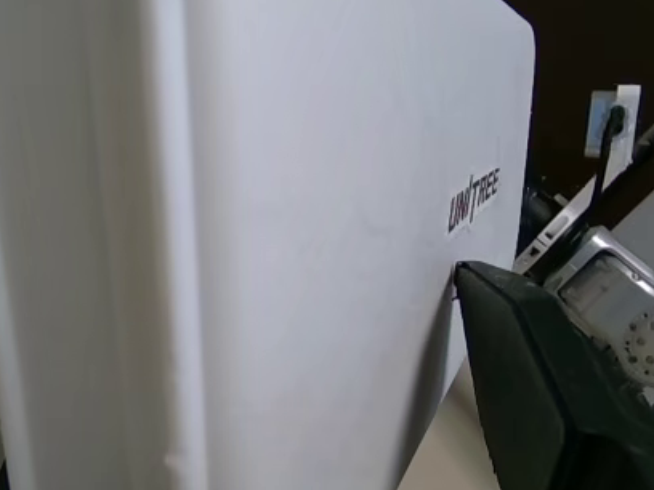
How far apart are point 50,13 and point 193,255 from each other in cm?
2.7

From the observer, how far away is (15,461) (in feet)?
0.230

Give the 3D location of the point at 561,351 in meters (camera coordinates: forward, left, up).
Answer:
(0.097, -0.035, -0.016)

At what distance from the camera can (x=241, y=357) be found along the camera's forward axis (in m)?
0.066

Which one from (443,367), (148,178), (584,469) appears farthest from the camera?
(443,367)

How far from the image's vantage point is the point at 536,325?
103 millimetres

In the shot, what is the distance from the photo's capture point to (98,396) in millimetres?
67

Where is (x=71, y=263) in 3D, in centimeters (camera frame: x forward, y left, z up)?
(6.4, 2.6, -0.2)

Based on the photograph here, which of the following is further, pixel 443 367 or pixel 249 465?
pixel 443 367

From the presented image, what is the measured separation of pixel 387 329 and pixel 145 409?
5.2 cm

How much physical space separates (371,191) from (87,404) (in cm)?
4.9

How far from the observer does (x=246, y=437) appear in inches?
2.72

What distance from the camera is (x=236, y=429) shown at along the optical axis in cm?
6.8

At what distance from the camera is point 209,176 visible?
6.0 cm

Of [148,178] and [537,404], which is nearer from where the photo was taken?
[148,178]

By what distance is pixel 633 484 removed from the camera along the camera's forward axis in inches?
3.10

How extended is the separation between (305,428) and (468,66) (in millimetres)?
91

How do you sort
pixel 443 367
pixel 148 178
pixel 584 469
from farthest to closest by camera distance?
1. pixel 443 367
2. pixel 584 469
3. pixel 148 178

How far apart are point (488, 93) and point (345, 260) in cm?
9.3

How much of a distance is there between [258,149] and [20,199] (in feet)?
0.082

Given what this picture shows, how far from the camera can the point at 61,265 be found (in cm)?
6.4

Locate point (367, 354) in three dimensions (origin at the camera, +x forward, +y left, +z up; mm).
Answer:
(100, -6, -17)

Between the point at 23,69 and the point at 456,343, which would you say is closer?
the point at 23,69
